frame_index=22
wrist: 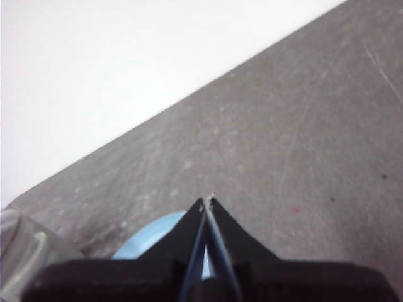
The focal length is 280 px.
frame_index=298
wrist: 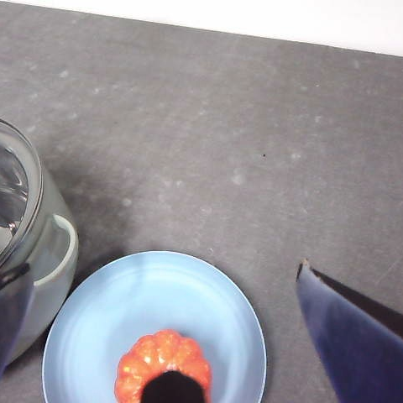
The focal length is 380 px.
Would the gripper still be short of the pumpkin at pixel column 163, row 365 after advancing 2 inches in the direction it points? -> Yes
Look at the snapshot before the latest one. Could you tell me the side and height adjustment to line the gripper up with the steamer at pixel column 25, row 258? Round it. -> 8 inches left and 6 inches down
